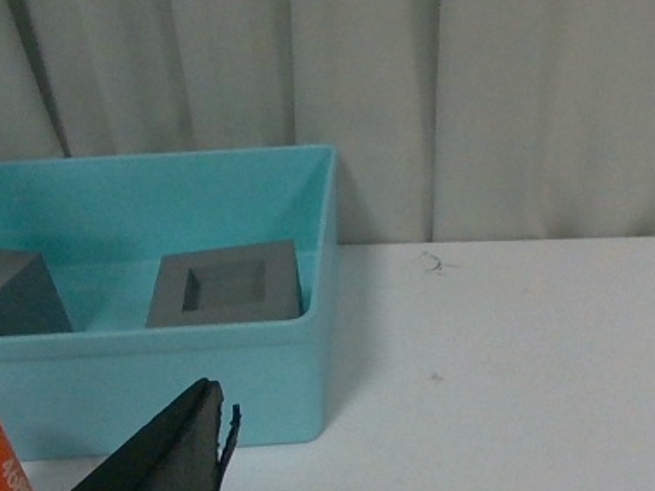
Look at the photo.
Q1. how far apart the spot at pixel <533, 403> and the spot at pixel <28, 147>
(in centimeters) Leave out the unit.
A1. 45.2

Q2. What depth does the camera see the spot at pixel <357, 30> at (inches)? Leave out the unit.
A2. 20.2

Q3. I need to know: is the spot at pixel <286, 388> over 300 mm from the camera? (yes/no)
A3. Yes.

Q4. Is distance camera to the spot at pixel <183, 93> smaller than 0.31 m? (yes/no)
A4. No.

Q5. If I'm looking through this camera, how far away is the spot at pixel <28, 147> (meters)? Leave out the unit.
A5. 0.599

